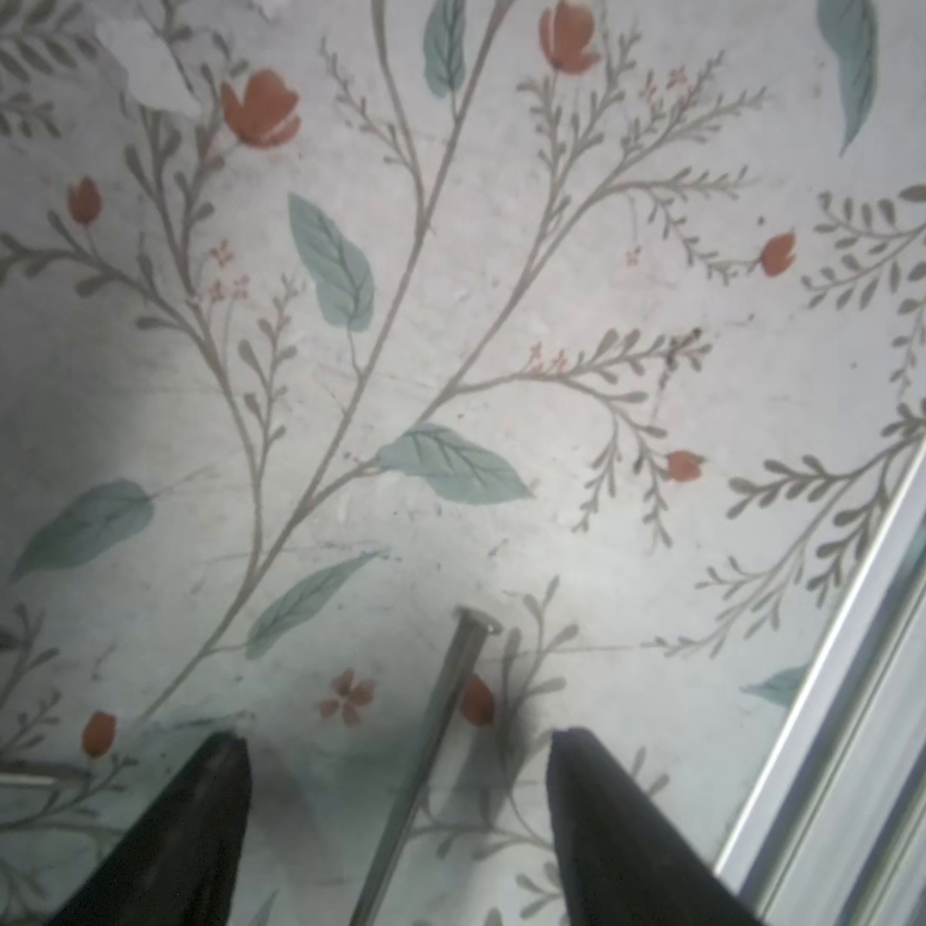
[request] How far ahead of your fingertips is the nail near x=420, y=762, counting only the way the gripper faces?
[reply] Close to 0.2 inches.
